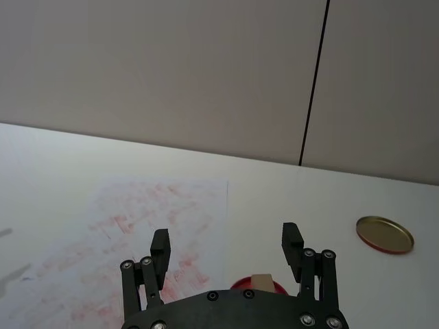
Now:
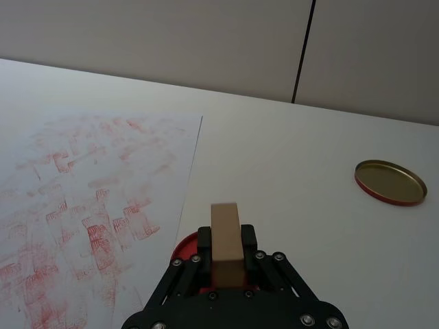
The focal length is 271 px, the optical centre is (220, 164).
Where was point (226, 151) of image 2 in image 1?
[251, 212]
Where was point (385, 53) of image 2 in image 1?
[371, 126]
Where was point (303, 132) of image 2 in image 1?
[311, 192]
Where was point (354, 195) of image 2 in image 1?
[357, 246]
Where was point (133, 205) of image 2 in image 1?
[186, 260]
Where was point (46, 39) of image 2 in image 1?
[94, 116]
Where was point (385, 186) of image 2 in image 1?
[380, 238]
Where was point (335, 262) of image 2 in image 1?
[346, 301]
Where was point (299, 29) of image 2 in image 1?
[301, 109]
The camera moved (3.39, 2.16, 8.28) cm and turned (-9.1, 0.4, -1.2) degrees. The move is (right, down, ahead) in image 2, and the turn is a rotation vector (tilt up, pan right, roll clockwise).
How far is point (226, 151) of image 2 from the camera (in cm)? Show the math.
In image 1: (251, 212)
Lens distortion: small
Corrected for the turn = (251, 212) rotated by (9.1, -0.4, 1.2) degrees = (248, 169)
Disparity in x = 248 − 226 = 22 px
Pixels from centre = 248 − 220 = 28 px
Depth = (focal length × move right − pixels from centre × move ahead) / disparity = (271 × 3.39 − 28 × 8.28) / 22 = (918.69 − 231.84) / 22 = 686.85 / 22 = 31.2 cm
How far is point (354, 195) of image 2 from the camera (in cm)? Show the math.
In image 1: (357, 246)
Lens distortion: small
Corrected for the turn = (357, 246) rotated by (9.1, -0.4, 1.2) degrees = (349, 203)
Disparity in y = 203 − 195 = 8 px, too small to triangulate
Depth by eye ≈ 26.6 cm
